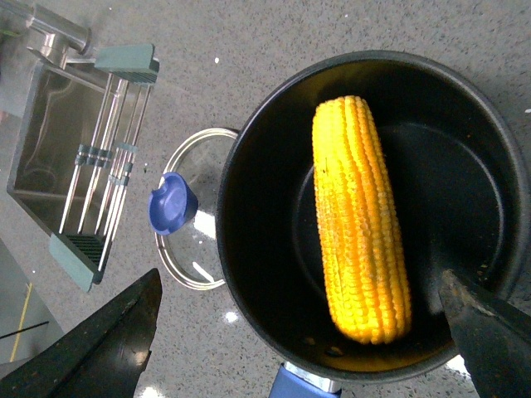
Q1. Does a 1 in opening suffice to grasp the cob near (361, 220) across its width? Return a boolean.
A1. False

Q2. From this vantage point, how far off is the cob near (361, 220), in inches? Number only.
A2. 7.7

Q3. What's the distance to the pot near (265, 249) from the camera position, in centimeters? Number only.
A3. 25.0

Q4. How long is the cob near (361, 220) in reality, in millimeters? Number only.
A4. 149

